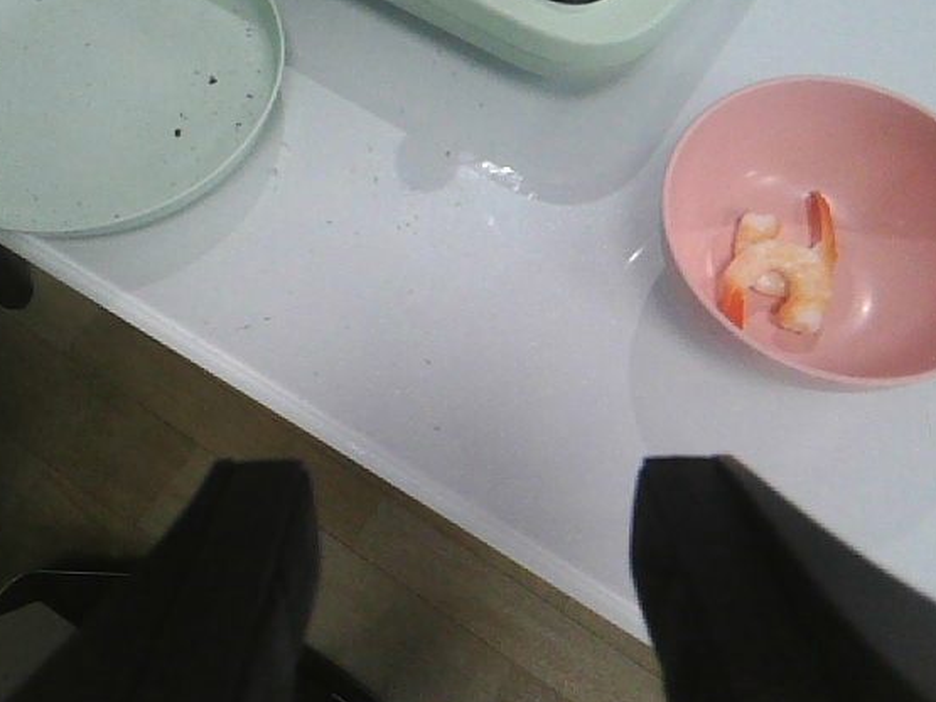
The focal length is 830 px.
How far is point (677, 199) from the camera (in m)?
0.336
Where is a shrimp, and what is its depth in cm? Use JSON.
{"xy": [806, 269], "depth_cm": 35.3}
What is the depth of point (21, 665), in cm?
74.7
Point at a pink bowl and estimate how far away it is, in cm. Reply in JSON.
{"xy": [911, 193], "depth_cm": 35.6}
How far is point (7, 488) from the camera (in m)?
1.142
